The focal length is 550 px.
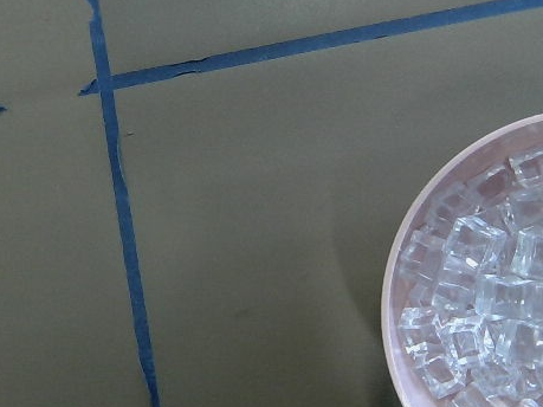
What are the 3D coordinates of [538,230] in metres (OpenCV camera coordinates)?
(0.149, 0.015, 0.304)

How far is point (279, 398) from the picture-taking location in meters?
0.368

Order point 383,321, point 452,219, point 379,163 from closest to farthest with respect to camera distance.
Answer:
1. point 383,321
2. point 452,219
3. point 379,163

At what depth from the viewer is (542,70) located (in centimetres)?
35.5

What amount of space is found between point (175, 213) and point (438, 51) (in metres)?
0.208

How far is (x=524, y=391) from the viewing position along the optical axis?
30.7 centimetres

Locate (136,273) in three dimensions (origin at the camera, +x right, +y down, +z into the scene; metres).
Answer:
(-0.092, 0.048, 0.377)

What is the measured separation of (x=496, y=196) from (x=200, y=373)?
0.221 m

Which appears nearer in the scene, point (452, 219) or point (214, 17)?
point (452, 219)

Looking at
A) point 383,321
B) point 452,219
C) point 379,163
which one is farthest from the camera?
point 379,163

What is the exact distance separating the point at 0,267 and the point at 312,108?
0.800 feet

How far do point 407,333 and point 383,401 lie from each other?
0.256ft

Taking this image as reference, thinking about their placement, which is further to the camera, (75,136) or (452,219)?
(75,136)

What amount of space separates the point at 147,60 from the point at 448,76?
205 mm

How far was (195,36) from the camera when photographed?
14.77 inches

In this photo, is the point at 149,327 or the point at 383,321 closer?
the point at 383,321

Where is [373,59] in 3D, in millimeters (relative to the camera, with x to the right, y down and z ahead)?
(68, -97, 365)

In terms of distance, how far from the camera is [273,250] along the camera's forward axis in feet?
1.212

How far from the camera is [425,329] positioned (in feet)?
1.013

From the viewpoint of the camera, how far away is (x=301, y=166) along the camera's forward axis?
36.8cm

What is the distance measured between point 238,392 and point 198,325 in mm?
52

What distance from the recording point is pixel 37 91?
38.5 centimetres

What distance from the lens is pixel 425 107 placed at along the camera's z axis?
1.186 feet
